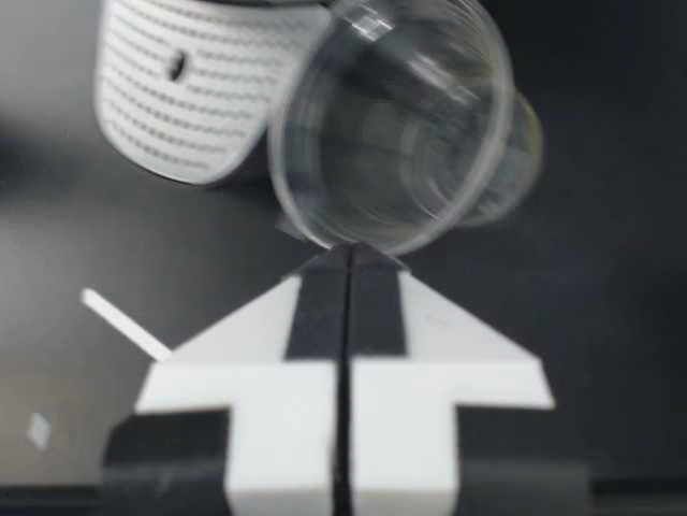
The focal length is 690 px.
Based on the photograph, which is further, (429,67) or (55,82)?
(55,82)

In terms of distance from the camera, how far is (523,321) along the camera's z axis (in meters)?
0.253

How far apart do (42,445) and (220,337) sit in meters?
0.432

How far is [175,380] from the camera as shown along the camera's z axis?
0.238ft

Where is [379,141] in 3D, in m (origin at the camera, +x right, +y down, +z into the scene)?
(0.016, -0.052, 0.280)

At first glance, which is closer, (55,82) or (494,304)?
(494,304)

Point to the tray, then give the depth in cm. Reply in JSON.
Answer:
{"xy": [173, 108], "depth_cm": 35.3}

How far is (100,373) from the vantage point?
1.388 feet

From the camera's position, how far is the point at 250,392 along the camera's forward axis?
70 millimetres

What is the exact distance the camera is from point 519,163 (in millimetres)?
261

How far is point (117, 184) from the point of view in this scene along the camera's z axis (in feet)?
1.417

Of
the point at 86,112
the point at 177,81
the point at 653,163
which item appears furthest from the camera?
the point at 86,112

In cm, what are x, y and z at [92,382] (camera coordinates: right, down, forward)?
(-15.4, 7.1, 42.7)

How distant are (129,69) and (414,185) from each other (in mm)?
192

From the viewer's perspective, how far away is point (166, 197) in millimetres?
398

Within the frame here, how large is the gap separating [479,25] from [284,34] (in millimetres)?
126

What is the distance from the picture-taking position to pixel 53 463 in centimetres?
44.6
